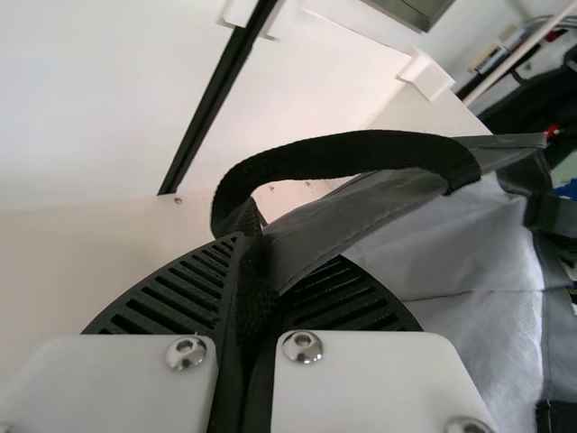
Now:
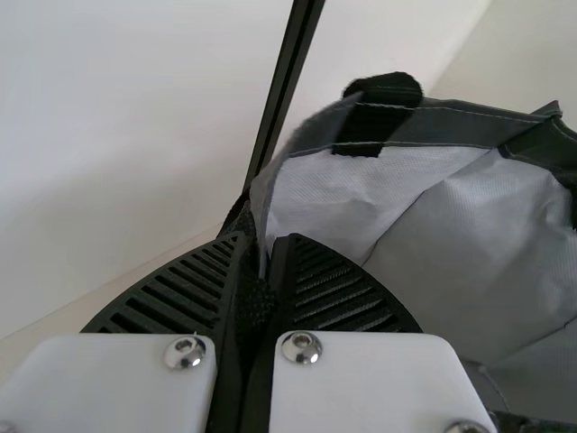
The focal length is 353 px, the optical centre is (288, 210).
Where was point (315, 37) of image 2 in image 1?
[235, 79]
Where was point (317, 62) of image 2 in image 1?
[236, 97]
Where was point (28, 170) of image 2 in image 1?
[15, 93]
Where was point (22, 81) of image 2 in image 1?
[35, 41]
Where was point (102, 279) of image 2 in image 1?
[31, 203]
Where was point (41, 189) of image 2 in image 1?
[17, 110]
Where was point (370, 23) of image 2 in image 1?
[280, 84]
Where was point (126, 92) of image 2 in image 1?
[96, 69]
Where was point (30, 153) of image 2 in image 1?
[21, 83]
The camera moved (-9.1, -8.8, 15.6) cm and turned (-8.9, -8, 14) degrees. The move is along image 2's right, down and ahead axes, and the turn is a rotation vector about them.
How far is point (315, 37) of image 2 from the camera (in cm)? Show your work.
In image 1: (235, 79)
Lens distortion: small
Without the rotation = (235, 79) rotated by (8.9, 8, -14) degrees = (244, 28)
Disparity in x = 244 − 315 = -71 px
Pixels from centre = 244 − 288 = -44 px
Depth = (focal length × move right − pixels from centre × move ahead) ÷ disparity = (353 × (-9.1) − (-44) × 15.6) ÷ (-71) = (-3212.3 − (-686.4)) ÷ (-71) = -2525.9 ÷ (-71) = 35.6 cm
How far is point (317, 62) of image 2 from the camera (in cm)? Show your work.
In image 1: (236, 97)
Lens distortion: small
Without the rotation = (236, 97) rotated by (8.9, 8, -14) degrees = (250, 47)
Disparity in x = 250 − 317 = -67 px
Pixels from centre = 250 − 288 = -38 px
Depth = (focal length × move right − pixels from centre × move ahead) ÷ disparity = (353 × (-9.1) − (-38) × 15.6) ÷ (-67) = (-3212.3 − (-592.8)) ÷ (-67) = -2619.5 ÷ (-67) = 39.1 cm
